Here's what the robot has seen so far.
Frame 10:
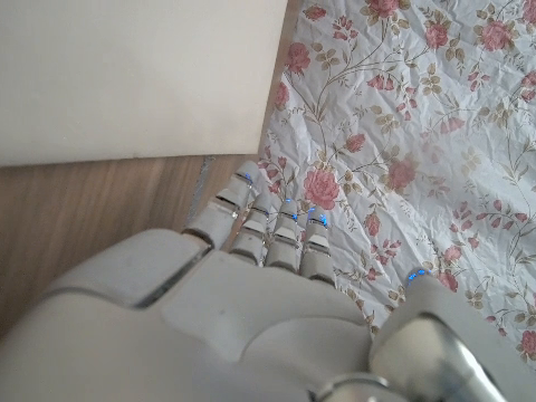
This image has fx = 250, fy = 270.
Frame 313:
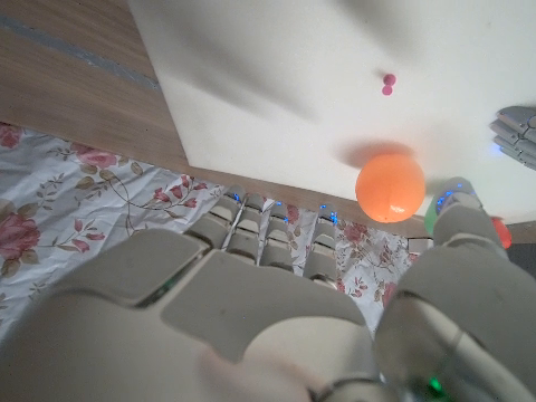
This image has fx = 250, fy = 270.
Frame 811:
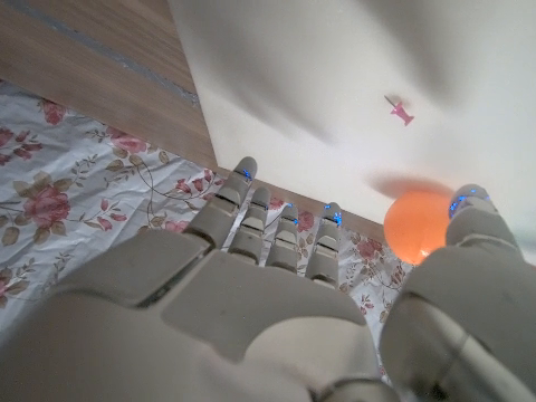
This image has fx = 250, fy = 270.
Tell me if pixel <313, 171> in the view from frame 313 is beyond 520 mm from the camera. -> no
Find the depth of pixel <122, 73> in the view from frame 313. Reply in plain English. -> Along the camera's viewing axis, pixel <122, 73> in the view from frame 313 is 252 mm out.
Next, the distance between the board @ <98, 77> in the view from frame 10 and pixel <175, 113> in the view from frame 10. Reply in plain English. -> The Euclidean distance from the board @ <98, 77> in the view from frame 10 to pixel <175, 113> in the view from frame 10 measures 61 mm.
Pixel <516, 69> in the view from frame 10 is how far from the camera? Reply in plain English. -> The distance from the camera to pixel <516, 69> in the view from frame 10 comes out to 451 mm.
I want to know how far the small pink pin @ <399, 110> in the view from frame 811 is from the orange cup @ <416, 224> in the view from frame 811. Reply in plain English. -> Going straight from the small pink pin @ <399, 110> in the view from frame 811 to the orange cup @ <416, 224> in the view from frame 811 covers 112 mm.
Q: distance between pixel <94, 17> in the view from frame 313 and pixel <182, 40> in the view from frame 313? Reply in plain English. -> The distance from pixel <94, 17> in the view from frame 313 to pixel <182, 40> in the view from frame 313 is 66 mm.
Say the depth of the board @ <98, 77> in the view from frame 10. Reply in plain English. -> In camera coordinates, the board @ <98, 77> in the view from frame 10 has a depth of 118 mm.
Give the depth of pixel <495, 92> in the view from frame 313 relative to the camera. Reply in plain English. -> From the look of it, pixel <495, 92> in the view from frame 313 is 161 mm from the camera.
